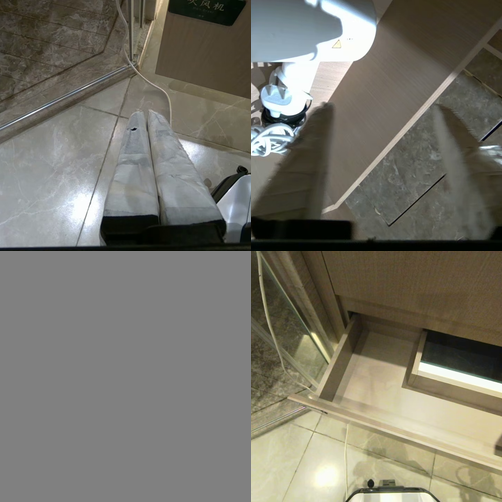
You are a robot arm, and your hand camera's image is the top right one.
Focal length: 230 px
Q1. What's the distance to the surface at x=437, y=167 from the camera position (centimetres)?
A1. About 36.4 cm from the camera.

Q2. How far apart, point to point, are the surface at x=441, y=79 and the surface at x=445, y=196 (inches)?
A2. About 8.0 in apart.

